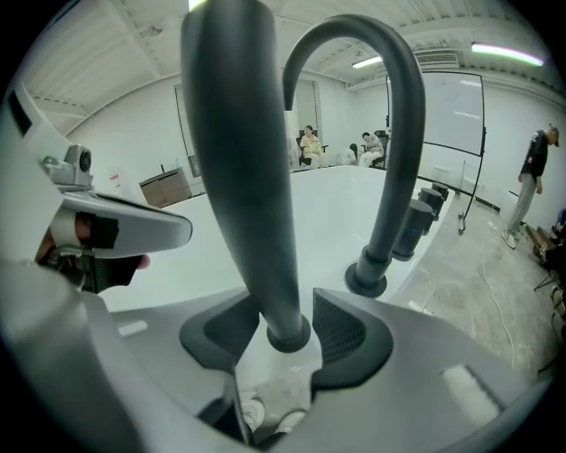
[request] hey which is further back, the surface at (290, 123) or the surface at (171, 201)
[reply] surface at (290, 123)
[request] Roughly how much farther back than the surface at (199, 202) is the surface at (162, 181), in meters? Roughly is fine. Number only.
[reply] 1.2
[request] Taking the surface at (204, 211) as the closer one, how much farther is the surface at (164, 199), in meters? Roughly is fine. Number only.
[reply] 1.3
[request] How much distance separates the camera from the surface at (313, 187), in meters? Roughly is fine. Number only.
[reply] 0.8
